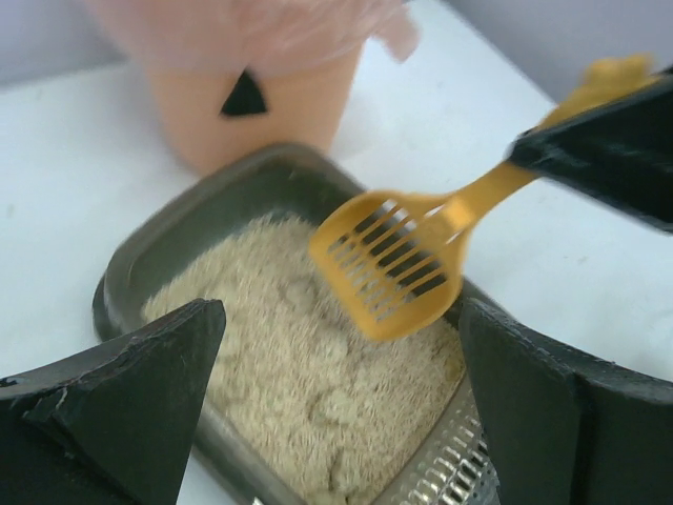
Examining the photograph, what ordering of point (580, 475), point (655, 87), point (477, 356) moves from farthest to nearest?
1. point (655, 87)
2. point (477, 356)
3. point (580, 475)

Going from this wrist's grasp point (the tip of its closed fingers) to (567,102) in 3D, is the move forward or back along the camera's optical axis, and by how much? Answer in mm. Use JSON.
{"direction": "forward", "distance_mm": 50}

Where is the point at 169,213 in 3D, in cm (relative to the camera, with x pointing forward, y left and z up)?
(31.6, 12.8, 3.3)

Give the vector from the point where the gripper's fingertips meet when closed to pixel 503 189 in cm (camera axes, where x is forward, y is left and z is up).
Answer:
(7.3, -9.0, 5.4)

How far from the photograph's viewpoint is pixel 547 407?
8.4 centimetres

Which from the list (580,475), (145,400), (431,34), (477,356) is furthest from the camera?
(431,34)

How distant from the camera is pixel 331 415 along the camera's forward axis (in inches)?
13.46

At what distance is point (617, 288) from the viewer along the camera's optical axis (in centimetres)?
50.6

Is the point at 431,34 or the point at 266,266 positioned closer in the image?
the point at 266,266

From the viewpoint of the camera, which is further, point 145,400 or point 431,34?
point 431,34

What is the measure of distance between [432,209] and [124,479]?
204 millimetres

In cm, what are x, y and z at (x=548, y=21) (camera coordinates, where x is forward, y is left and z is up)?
(66.7, -34.6, 38.5)

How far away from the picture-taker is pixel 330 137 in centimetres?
47.6

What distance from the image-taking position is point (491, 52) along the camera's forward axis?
0.711m

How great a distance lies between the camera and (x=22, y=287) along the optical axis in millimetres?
378

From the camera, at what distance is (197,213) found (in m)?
0.345

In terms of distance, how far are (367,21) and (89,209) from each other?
1.087ft

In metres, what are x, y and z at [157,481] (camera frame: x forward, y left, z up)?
(0.102, 0.045, -0.056)

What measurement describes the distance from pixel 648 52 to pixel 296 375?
65.6 cm

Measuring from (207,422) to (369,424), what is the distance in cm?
14.2

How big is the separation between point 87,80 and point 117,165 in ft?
0.484

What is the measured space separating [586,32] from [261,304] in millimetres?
649

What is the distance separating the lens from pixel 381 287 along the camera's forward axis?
1.004ft

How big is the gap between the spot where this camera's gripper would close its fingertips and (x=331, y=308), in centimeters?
26.1

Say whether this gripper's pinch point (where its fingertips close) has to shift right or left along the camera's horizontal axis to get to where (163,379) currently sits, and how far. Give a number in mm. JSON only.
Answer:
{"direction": "left", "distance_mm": 44}

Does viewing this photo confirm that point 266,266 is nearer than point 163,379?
No

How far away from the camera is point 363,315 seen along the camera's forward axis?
316mm
